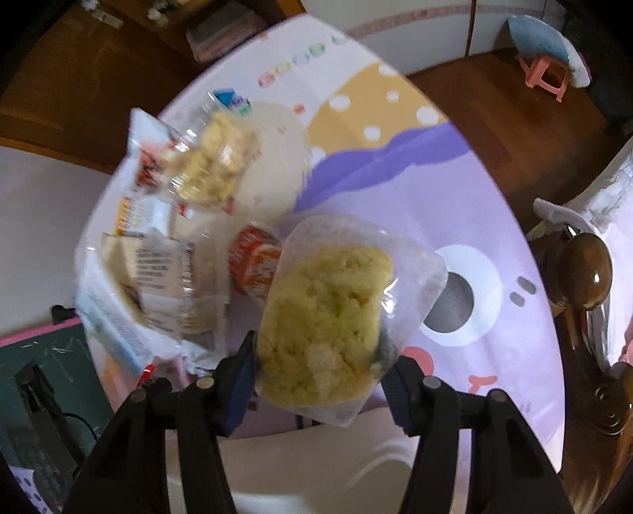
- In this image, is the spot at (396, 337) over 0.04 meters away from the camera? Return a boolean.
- True
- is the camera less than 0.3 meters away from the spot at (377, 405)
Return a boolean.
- True
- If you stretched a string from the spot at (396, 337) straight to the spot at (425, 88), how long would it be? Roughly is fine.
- 1.13 meters.
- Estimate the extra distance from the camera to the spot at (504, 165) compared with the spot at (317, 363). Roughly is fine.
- 0.56 meters.
